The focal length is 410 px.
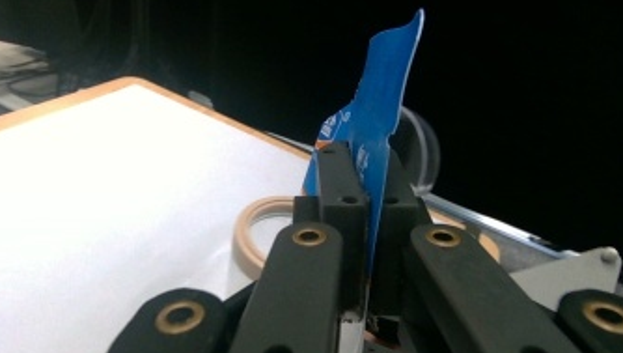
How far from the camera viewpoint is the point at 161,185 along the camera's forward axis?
0.427 m

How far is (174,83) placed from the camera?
1679 millimetres

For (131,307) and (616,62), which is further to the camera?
(616,62)

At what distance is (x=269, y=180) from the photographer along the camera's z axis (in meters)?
0.478

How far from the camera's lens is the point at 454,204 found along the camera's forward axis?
5.010 feet

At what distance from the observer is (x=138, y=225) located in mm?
376

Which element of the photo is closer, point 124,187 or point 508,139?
point 124,187

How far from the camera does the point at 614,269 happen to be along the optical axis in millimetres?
157

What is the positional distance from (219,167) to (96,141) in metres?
0.139

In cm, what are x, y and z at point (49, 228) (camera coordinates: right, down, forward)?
(-22.3, 4.5, 35.1)

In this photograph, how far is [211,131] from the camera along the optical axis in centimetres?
53.4

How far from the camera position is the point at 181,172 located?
451 millimetres

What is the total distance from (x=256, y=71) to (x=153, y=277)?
4.219ft

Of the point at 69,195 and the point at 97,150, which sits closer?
the point at 69,195

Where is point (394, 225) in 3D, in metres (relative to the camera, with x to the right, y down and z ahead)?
(0.018, 0.011, 0.087)

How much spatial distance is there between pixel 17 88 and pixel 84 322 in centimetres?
183.3

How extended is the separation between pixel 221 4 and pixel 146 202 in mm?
1216
